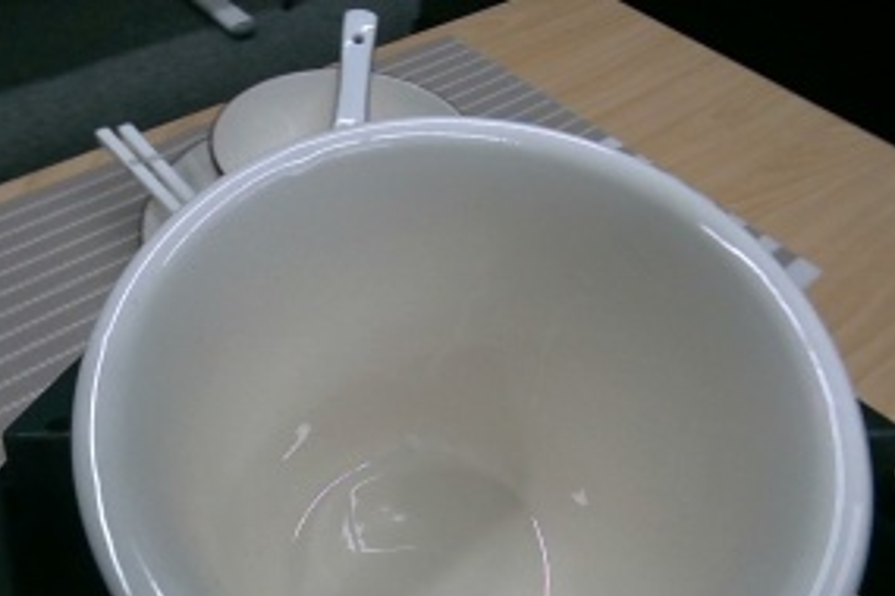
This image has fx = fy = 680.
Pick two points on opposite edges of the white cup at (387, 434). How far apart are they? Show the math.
Physical size ≈ 7.9 cm
Edges: (76, 434), (858, 434)
Apparent size = 858 − 76 = 782 px
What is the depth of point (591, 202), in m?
0.087
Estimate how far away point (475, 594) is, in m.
0.102
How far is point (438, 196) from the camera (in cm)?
9.0
